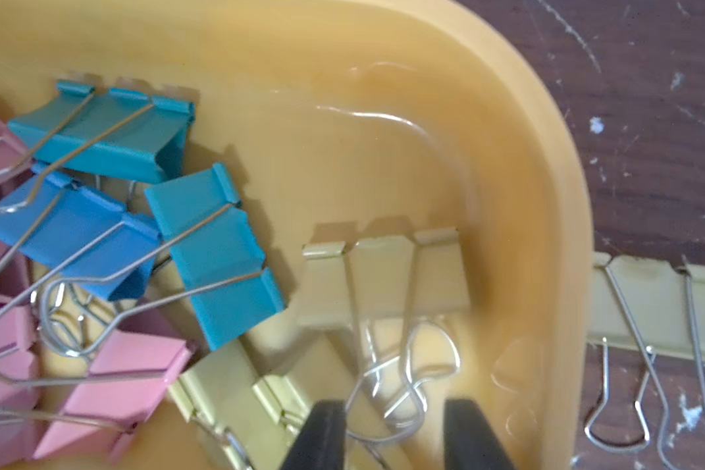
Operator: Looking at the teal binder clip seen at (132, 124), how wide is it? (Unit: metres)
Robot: ~0.029 metres
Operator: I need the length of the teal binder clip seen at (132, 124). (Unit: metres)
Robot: ~0.058 metres
